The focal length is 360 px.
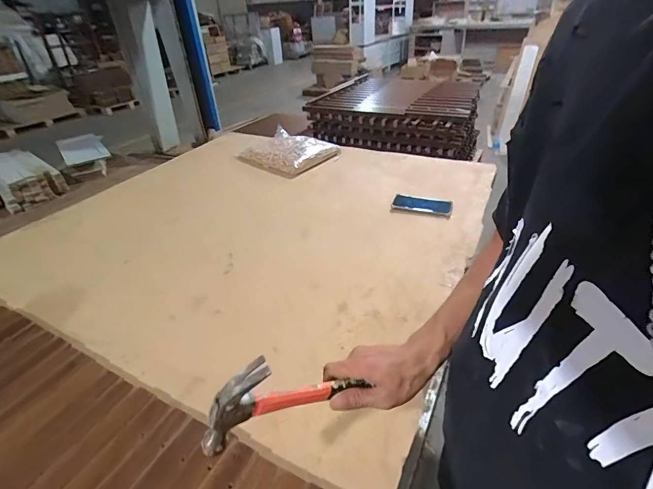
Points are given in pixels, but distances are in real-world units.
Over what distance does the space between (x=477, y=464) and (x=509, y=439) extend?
75 millimetres

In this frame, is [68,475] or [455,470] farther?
[68,475]

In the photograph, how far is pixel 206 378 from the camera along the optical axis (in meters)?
0.621

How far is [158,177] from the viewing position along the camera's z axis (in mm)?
1389

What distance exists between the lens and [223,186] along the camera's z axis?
4.409 ft

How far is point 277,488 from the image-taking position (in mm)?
443

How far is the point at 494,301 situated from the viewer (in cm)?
27.9

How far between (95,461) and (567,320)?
0.582 meters

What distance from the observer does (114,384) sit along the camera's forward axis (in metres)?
0.587

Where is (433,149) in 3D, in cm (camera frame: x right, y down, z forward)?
(75.4, -67.1, 254.4)

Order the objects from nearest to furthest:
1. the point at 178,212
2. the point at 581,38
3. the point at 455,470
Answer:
the point at 581,38 < the point at 455,470 < the point at 178,212

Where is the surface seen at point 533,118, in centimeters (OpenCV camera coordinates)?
(16.2, -9.9, 28.3)

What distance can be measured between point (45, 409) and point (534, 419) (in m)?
0.671

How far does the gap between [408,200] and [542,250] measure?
84.9 centimetres

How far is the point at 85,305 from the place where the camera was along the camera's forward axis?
81.9 centimetres

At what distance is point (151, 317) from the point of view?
2.369 ft

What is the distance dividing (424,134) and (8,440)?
258.0 cm

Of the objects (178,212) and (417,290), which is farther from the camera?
(178,212)

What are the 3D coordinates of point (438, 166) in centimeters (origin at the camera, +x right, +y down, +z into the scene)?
(38.6, -26.9, 124.4)

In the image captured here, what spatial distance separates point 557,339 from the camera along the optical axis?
0.215 m

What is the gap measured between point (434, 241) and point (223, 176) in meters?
0.876

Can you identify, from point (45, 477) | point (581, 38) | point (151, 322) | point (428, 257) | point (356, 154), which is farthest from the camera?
point (356, 154)
